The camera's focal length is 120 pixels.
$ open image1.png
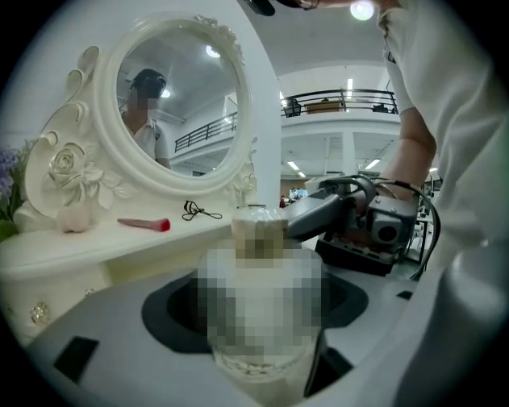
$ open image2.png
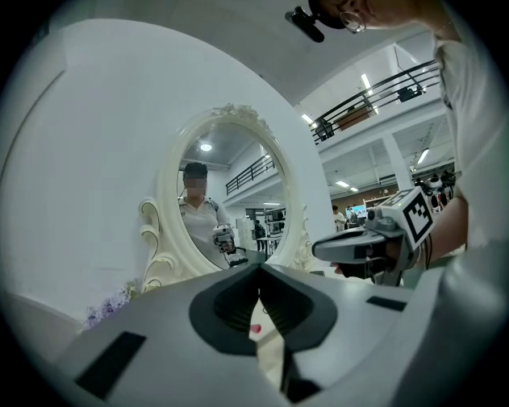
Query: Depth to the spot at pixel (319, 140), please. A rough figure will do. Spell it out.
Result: Two hundred eighty-eight centimetres.
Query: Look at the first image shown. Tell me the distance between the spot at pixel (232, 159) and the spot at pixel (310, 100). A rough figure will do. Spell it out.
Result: Three hundred sixty-three centimetres.
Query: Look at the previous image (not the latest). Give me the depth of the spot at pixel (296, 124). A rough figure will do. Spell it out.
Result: Two hundred forty-eight centimetres.
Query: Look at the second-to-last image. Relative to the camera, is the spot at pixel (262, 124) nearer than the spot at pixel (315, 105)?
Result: Yep.
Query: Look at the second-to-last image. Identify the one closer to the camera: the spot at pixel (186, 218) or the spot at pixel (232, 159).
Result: The spot at pixel (186, 218).
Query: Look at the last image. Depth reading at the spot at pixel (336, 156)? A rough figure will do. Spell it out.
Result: Two hundred thirty-four centimetres.
